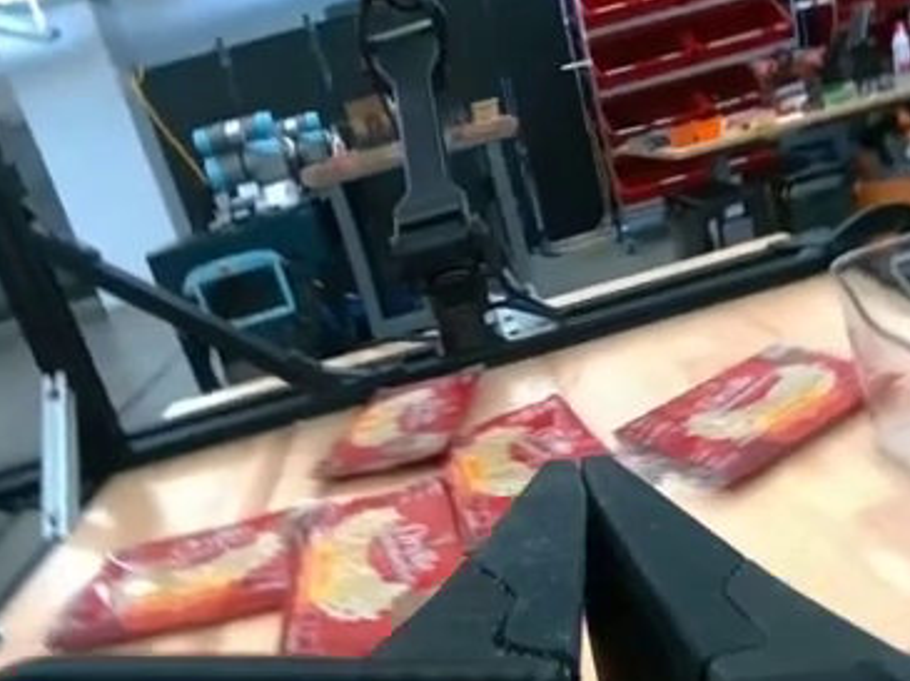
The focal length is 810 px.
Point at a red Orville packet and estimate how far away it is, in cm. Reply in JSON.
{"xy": [382, 550], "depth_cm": 46.3}
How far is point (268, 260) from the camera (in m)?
2.67
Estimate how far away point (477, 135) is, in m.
2.70
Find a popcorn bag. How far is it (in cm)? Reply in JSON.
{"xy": [200, 579], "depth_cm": 48.9}
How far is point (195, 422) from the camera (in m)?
0.78
